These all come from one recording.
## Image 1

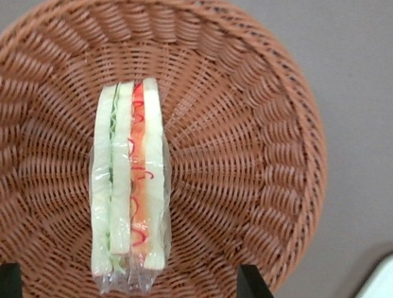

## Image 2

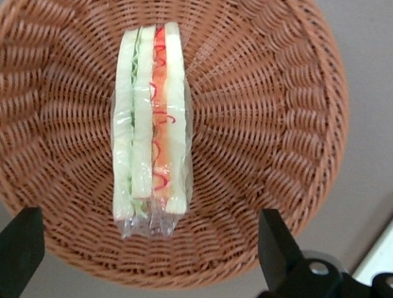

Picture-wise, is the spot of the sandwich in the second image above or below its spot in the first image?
Above

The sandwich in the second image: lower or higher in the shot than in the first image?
Higher

